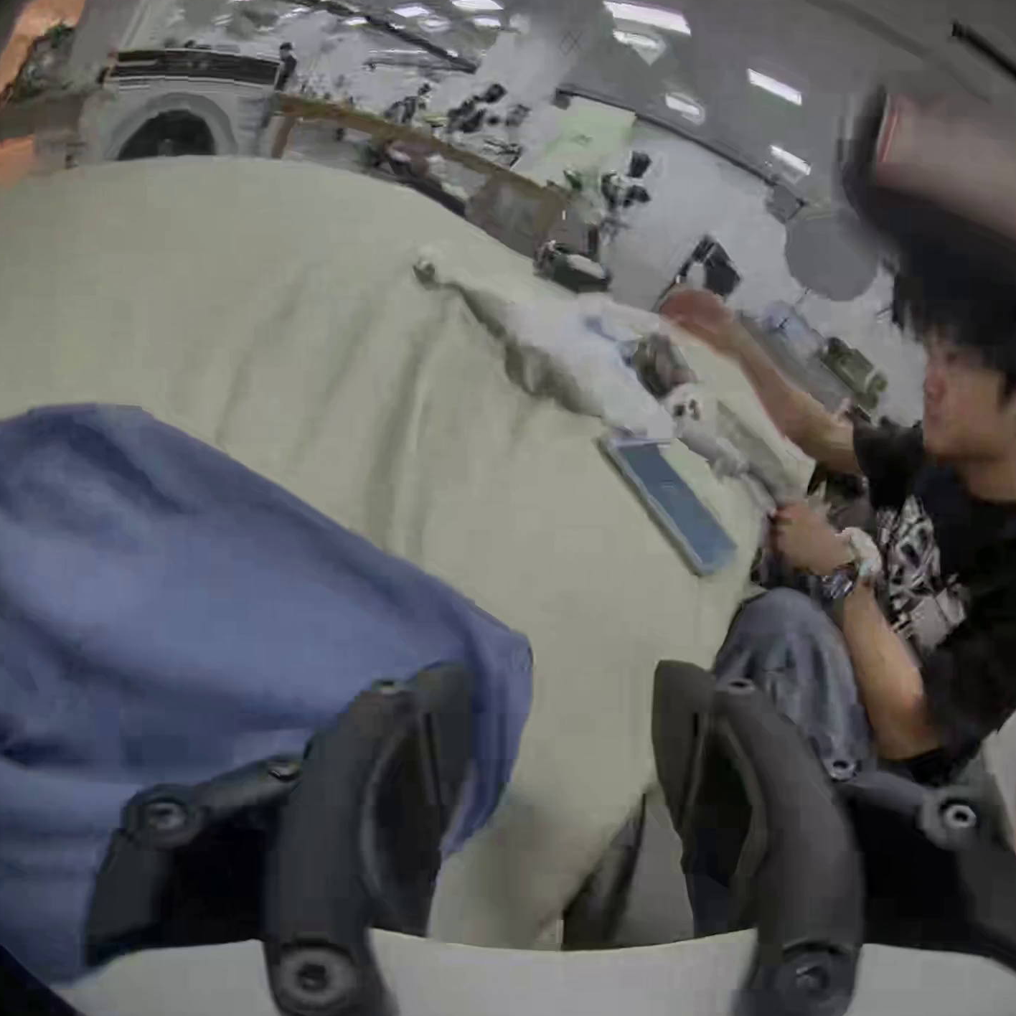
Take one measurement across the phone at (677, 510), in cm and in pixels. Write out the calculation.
Real size: about 14.9 cm
Opposite edges: (620, 438), (721, 566)
Apparent size = sqrt((721 - 620)^2 + (566 - 438)^2) = 163 px
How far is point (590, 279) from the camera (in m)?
3.669
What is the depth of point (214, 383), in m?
0.183
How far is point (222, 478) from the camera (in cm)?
15.4
